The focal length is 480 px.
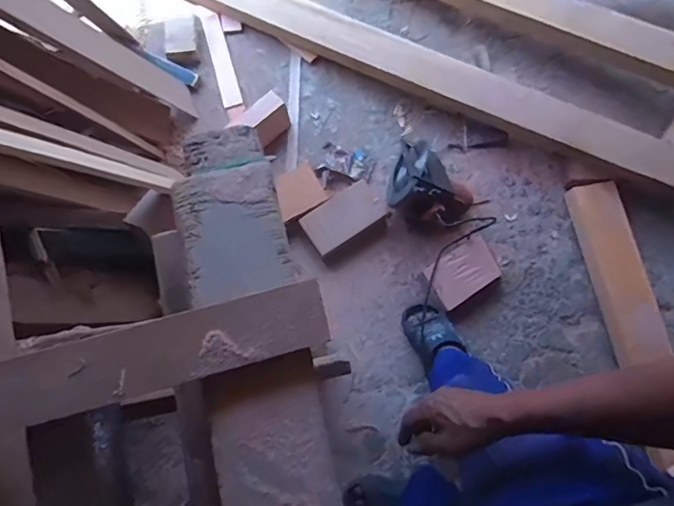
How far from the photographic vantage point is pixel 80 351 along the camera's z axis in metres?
0.56

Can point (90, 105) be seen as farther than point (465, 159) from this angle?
No

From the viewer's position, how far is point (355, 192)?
4.415 ft

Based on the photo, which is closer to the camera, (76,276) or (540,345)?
(76,276)

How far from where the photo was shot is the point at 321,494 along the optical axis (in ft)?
1.91

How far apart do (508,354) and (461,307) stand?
0.563 ft

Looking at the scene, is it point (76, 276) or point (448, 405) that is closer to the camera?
point (448, 405)

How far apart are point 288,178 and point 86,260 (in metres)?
0.53

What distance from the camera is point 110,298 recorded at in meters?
1.06

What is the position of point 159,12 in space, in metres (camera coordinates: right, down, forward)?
(-0.543, -0.742, 1.485)

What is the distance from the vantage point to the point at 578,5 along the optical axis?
1411 millimetres

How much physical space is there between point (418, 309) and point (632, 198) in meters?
0.67

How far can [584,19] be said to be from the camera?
141.9 cm

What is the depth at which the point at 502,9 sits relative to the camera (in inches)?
53.99

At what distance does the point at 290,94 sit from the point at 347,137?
0.686 ft

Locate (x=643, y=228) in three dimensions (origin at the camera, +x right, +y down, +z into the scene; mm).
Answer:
(867, -70, 1336)

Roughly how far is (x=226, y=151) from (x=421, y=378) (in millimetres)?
833

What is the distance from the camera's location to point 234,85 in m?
1.44

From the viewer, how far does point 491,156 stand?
4.615 feet

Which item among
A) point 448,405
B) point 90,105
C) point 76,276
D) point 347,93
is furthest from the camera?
point 347,93

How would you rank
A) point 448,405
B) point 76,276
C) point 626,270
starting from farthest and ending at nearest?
point 626,270, point 76,276, point 448,405

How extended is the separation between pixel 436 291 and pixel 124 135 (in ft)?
2.91

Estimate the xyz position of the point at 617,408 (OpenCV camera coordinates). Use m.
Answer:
(0.253, 0.139, 0.431)
